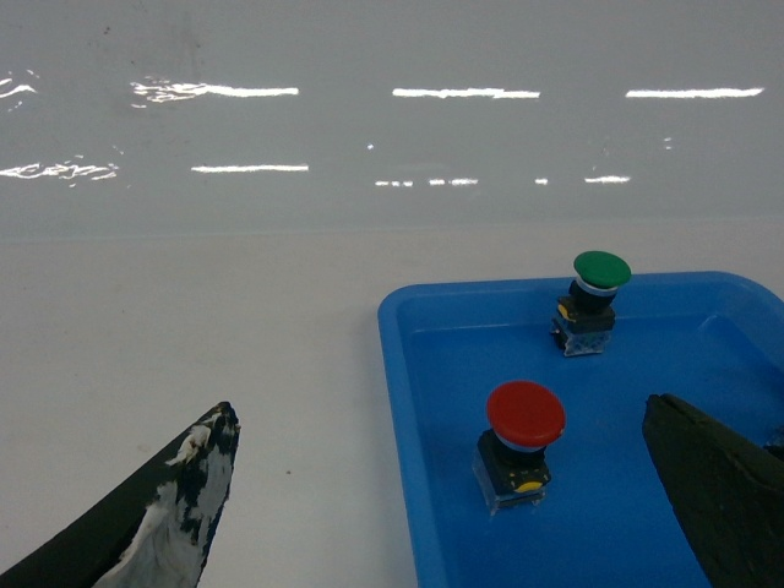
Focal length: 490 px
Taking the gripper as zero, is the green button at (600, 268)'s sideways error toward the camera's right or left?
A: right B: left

A

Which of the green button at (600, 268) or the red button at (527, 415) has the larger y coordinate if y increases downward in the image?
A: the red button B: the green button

A

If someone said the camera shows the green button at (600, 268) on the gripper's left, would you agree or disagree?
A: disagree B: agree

A

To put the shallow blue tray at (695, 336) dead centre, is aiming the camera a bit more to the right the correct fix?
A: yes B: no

A

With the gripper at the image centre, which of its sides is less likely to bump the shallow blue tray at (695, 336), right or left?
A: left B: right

A

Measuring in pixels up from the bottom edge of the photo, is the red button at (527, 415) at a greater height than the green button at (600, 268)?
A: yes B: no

B

